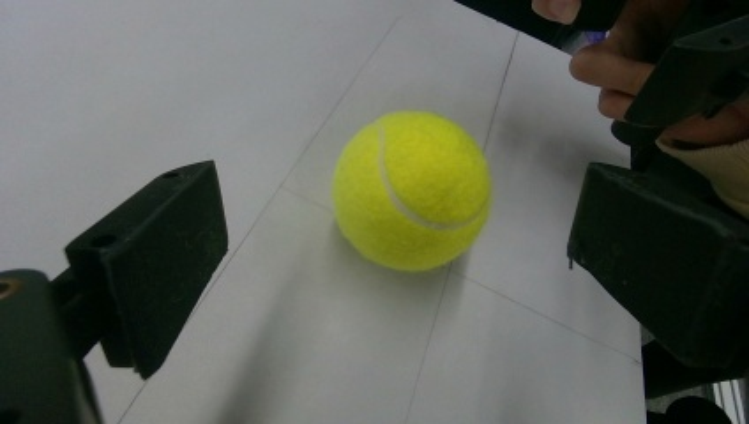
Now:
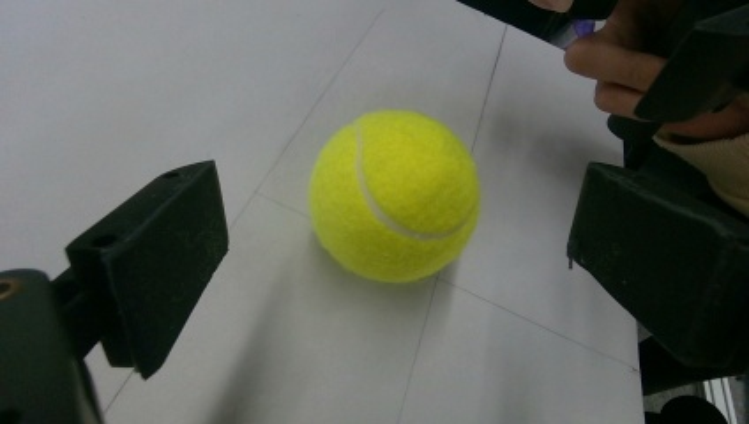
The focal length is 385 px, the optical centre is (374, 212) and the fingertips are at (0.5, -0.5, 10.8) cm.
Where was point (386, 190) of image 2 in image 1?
[406, 183]
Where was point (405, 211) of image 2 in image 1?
[423, 202]
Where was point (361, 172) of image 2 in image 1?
[383, 166]
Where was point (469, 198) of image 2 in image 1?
[481, 193]
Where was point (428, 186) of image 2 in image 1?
[444, 180]
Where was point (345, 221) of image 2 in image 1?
[367, 212]
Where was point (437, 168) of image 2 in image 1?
[452, 164]
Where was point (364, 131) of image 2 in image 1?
[386, 129]
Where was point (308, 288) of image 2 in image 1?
[327, 276]
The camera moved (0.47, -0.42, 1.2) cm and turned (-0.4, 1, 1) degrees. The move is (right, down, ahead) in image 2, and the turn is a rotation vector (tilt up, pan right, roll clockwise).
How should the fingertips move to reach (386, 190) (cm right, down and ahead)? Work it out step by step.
Same point in image 1: (406, 183)
Lens distortion: small
With the camera's turn undone = (406, 183) rotated by (0.4, -1, -1) degrees = (399, 180)
Shift in x = 399 - 386 = 13 px
Pixels from centre = 399 - 374 = 25 px
Depth = (focal length · move right - pixels from centre · move ahead) / shift = (385 · 0.47 - 25 · 1.2) / 13 = (180.95 - 30) / 13 = 150.95 / 13 = 11.6 cm
Right of the camera = (x - centre x) · depth / focal length = (386 - 374) · 11.6 / 385 = 0.4 cm
Down from the camera = (y - centre y) · depth / focal length = (190 - 212) · 11.6 / 385 = -0.7 cm
Offset = (right, down, depth) - fingertips = (0.4, -0.7, 11.6) - (0.5, -0.5, 10.8) = (-0.1, -0.2, 0.8) cm
Would closing now pinch that exact spot? maybe
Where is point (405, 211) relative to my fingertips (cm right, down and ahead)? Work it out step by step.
Same point in image 1: (423, 202)
Lens distortion: small
With the camera's turn undone = (423, 202) rotated by (0.4, -1, -1) degrees = (416, 199)
Shift in y = 199 - 211 = -12 px
Pixels from centre = 199 - 212 = -13 px
Depth = (focal length · move down - pixels from centre · move ahead) / shift = (385 · (-0.42) - (-13) · 1.2) / (-12) = (-161.7 - (-15.6)) / (-12) = -146.1 / (-12) = 12.2 cm
Right of the camera = (x - centre x) · depth / focal length = (405 - 374) · 12.2 / 385 = 1.0 cm
Down from the camera = (y - centre y) · depth / focal length = (211 - 212) · 12.2 / 385 = 0.0 cm
Offset = (right, down, depth) - fingertips = (1.0, 0.0, 12.2) - (0.5, -0.5, 10.8) = (0.5, 0.5, 1.4) cm
Would closing now pinch that exact spot? maybe
